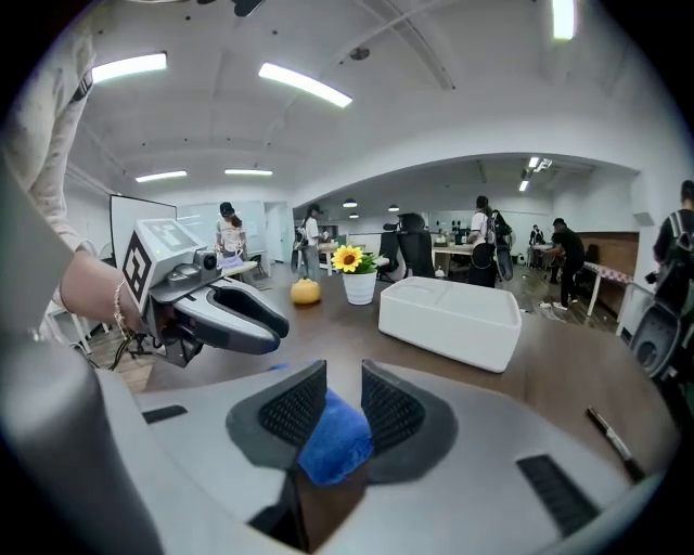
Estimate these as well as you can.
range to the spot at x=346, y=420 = 6 in
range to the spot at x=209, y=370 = 9 in
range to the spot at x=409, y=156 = 87 in
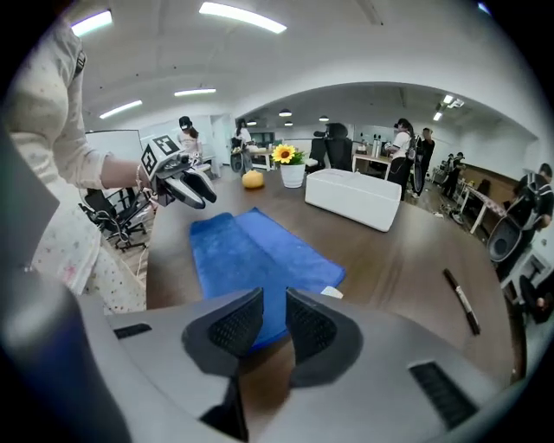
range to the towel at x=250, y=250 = 10 in
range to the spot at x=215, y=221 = 13 in
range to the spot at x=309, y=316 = 3 in
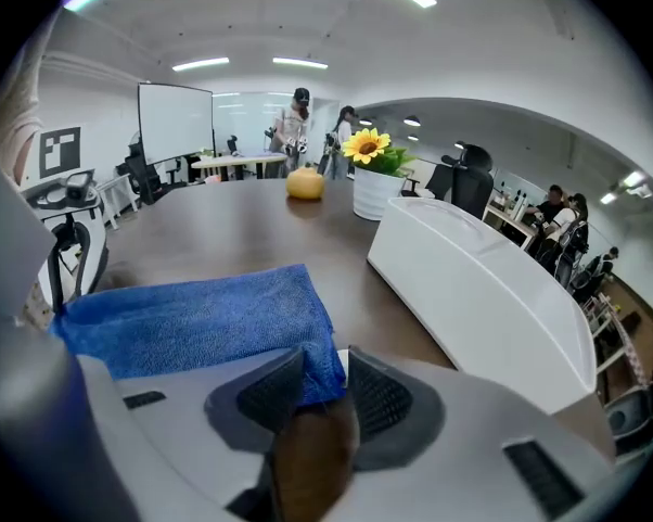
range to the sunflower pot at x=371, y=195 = 12 in
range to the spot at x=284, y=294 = 6 in
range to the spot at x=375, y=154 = 10 in
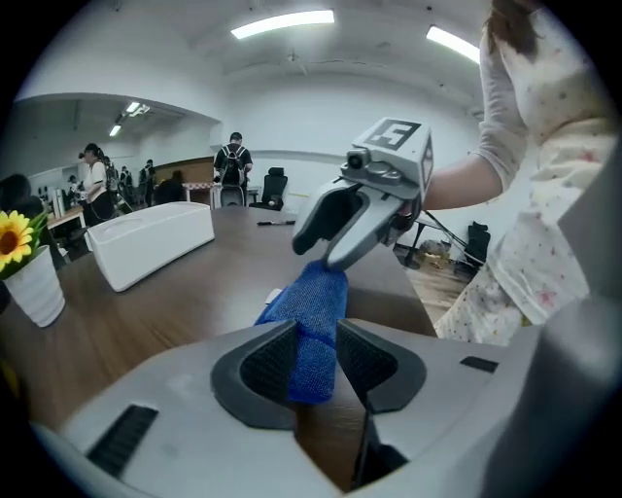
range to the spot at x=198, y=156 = 101 in
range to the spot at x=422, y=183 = 5 in
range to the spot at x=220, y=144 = 93 in
